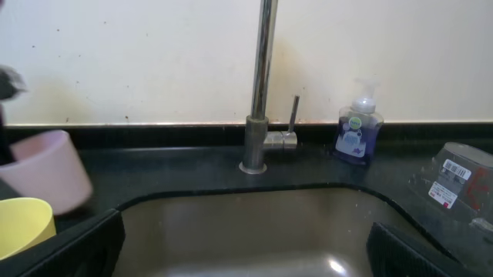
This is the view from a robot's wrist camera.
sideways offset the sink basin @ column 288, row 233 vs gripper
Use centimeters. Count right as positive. 6.8
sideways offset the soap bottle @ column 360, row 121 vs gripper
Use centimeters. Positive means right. 20.7
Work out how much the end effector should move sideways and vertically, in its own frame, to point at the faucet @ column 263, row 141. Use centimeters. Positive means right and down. (2.3, 12.6)
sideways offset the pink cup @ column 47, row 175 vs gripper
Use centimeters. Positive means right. -21.7
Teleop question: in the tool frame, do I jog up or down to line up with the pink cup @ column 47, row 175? down
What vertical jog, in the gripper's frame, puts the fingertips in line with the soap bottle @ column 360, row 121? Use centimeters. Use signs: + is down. 11.8
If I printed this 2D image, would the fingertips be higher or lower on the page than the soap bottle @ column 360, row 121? lower
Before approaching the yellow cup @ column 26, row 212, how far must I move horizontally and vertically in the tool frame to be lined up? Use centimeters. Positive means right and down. (-19.8, 8.9)
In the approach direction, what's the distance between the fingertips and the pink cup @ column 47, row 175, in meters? 0.143
